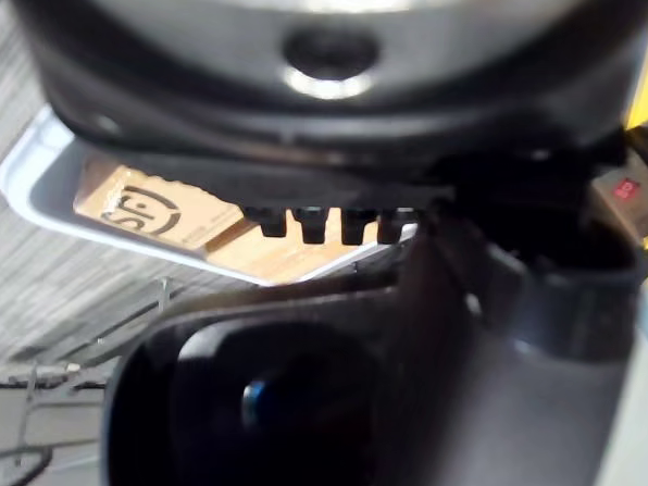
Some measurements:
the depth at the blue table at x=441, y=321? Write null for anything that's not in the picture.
null
